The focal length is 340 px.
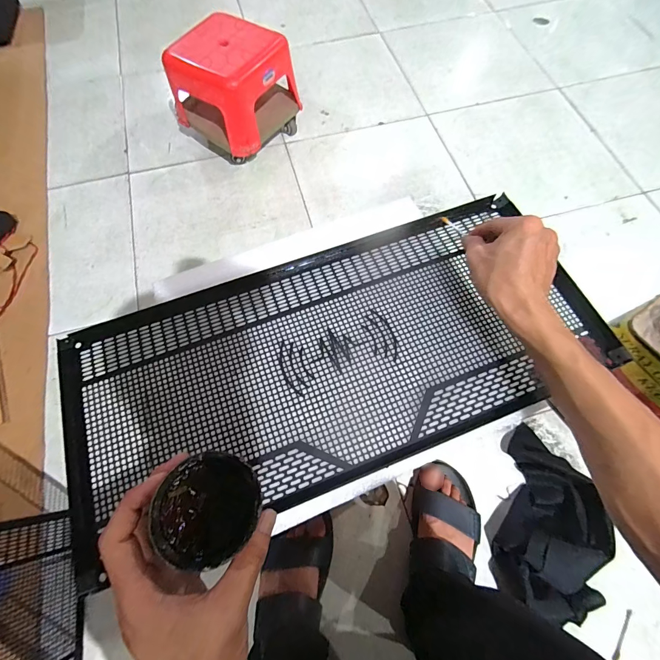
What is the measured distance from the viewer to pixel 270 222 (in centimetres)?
77.6

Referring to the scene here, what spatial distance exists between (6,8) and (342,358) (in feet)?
5.023

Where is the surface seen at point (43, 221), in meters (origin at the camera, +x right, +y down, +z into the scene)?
(-0.660, -0.250, 0.767)

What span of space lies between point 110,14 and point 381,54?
2.852 feet

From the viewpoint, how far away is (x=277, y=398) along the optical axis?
33.9 centimetres

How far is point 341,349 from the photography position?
35.7 centimetres

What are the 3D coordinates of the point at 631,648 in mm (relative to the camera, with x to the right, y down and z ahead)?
(432, 457, 493)

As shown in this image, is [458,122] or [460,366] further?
[458,122]

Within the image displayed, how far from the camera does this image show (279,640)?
0.461m

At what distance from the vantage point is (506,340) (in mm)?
361

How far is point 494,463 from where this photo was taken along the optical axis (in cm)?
59.6

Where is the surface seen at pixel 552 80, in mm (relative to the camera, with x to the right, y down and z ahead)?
(620, -694, 940)

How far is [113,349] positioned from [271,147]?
709 millimetres

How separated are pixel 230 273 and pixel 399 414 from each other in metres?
0.246

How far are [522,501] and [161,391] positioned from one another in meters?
0.566

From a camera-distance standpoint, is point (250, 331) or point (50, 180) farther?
point (50, 180)

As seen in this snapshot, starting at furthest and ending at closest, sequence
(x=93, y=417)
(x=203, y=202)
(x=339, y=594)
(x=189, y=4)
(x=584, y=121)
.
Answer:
(x=189, y=4) → (x=584, y=121) → (x=203, y=202) → (x=339, y=594) → (x=93, y=417)

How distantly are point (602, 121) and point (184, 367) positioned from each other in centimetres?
119.1

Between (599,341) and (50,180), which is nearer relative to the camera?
(599,341)

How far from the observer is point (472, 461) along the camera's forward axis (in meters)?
0.607

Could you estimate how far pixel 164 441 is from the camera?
325mm

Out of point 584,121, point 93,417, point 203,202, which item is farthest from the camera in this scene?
point 584,121

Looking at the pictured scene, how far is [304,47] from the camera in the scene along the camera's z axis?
100.1 centimetres
